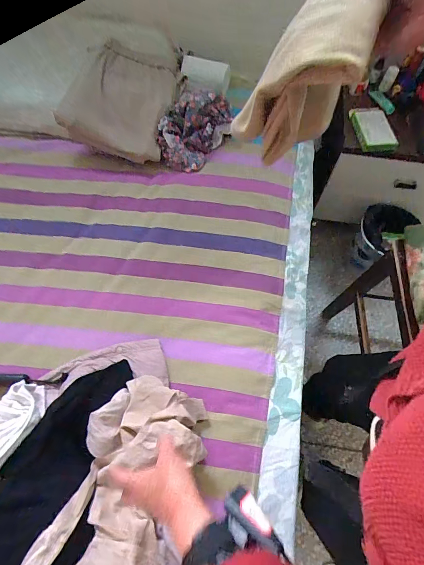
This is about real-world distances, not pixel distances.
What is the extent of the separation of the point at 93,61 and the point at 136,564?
1204mm

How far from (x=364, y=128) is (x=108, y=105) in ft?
2.50

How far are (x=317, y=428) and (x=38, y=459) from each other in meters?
0.88

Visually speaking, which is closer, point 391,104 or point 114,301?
point 114,301

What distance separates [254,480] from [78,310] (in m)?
0.50

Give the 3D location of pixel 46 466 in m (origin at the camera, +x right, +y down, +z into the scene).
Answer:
(-0.260, 0.288, 0.498)

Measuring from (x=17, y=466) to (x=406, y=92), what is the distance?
4.639ft

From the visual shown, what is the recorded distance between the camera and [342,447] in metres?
1.05

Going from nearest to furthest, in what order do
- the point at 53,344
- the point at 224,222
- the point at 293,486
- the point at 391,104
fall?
the point at 293,486, the point at 53,344, the point at 224,222, the point at 391,104

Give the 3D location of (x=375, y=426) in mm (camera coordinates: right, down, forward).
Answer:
(168, 148, 326)

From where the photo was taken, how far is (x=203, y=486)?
0.55 metres

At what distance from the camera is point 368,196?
1129 millimetres

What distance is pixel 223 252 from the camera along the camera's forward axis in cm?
75.4

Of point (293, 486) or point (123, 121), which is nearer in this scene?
point (293, 486)

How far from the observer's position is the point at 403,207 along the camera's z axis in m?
1.15

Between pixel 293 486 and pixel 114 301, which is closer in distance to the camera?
pixel 293 486

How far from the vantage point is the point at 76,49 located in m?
0.93

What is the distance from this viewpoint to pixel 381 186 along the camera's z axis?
3.581 ft

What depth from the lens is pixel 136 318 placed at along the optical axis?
69.8 cm

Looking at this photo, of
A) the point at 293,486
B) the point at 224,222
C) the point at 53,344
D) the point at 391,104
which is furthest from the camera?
the point at 391,104

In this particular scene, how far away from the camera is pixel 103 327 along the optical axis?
698mm

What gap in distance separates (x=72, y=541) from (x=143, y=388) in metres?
0.22

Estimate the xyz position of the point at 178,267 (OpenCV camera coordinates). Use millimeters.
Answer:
(-78, -37, 750)
